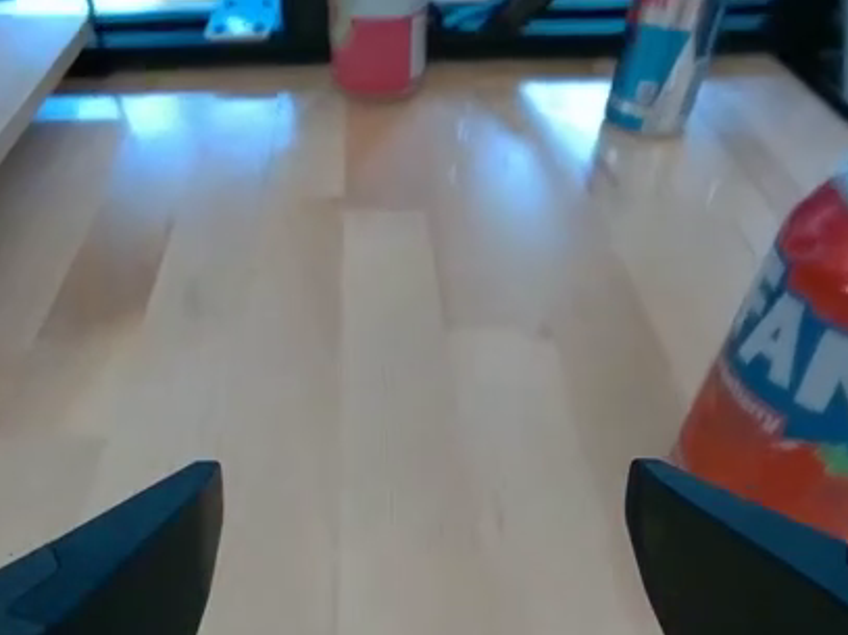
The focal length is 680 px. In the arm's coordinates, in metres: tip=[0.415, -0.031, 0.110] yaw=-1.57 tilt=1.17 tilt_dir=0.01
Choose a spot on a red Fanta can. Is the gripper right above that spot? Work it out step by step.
Red Fanta can: pixel (846, 365)
Going straight down, the gripper lands: below the image
Gap right in the image ≈ 0.109 m
Gap up in the image ≈ 0.053 m
Image right, in the arm's axes = (cos(yaw), sin(yaw)) = (cos(-1.57), sin(-1.57)) = (0.001, -1.000)
Image up, in the arm's axes = (-sin(yaw), cos(yaw)) = (1.000, 0.001)
Move = gap right × image right + gap up × image up = 0.109 × (0.001, -1.000) + 0.053 × (1.000, 0.001) = (0.053, -0.109) m
New position = tip + move = (0.415, -0.031) + (0.053, -0.109) = (0.468, -0.140) m
Length of the move = √(0.053² + (-0.109)²) = 0.121 m
Lined up (within 0.02 m)? 0.121 ≥ 0.02, so no
